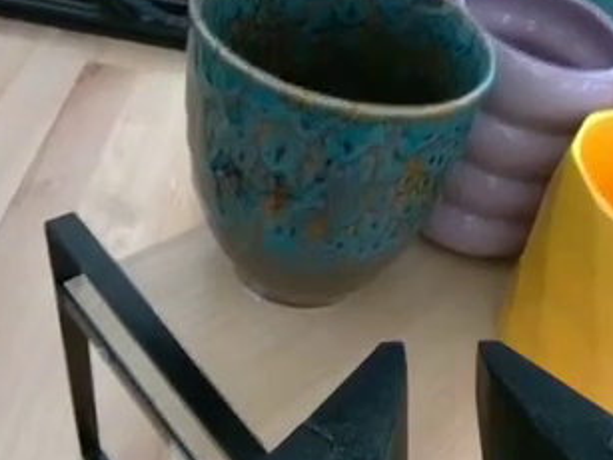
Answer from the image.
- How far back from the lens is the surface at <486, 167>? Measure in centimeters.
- approx. 26.1 cm
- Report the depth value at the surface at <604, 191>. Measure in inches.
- approx. 9.4 in
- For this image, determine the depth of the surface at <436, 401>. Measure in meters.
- approx. 0.239 m
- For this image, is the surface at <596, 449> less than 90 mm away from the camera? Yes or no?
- yes
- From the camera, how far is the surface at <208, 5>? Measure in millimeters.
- approx. 212 mm
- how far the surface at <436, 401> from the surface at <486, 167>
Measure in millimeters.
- approx. 97 mm
